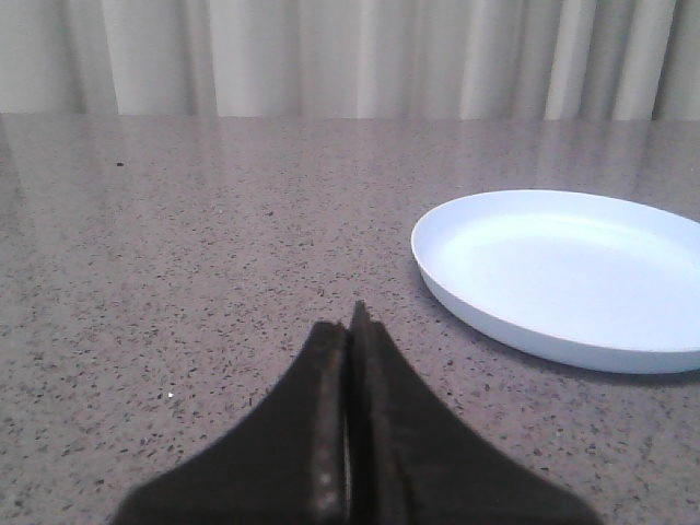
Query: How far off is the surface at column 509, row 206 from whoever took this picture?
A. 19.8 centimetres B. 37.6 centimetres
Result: B
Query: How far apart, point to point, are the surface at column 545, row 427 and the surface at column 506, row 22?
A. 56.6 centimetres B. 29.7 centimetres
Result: A
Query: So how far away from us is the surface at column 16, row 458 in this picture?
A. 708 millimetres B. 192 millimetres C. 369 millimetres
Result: B
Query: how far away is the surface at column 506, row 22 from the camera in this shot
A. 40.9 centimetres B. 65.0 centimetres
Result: B
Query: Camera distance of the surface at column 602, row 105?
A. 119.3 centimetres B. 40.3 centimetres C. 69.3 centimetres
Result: C
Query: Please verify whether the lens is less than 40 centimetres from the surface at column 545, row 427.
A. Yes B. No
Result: A
